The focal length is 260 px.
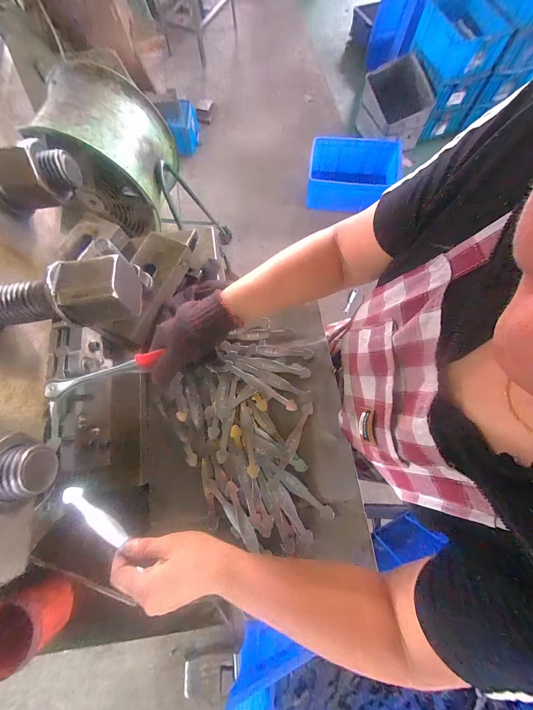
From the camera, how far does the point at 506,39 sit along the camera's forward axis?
1.44m

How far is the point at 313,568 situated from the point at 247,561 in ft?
0.26

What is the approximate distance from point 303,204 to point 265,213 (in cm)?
30.9

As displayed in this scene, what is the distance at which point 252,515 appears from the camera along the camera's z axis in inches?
15.18

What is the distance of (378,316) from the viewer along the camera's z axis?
0.29m

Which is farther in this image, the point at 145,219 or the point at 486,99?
the point at 486,99

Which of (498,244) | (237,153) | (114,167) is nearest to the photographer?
(498,244)

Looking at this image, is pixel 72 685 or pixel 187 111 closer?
pixel 72 685

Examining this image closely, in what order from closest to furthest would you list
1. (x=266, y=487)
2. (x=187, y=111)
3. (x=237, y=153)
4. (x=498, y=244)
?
1. (x=498, y=244)
2. (x=266, y=487)
3. (x=187, y=111)
4. (x=237, y=153)

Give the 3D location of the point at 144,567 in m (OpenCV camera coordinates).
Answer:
(-0.129, 0.224, 0.270)

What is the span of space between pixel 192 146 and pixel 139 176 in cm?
123.0

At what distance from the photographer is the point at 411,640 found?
246 mm

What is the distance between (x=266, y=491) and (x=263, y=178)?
217.4 centimetres

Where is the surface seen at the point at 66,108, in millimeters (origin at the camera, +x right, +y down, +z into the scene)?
(-565, -696, 722)

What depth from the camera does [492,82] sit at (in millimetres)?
1545

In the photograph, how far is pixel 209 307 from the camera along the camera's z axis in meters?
0.32

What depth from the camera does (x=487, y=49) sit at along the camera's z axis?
149.8 cm

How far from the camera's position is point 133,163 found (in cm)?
80.8

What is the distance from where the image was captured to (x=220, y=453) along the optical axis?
0.40 meters

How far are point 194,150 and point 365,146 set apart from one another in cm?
111.4

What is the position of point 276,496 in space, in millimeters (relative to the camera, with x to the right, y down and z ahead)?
(15, 215, 390)

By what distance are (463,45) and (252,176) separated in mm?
1435
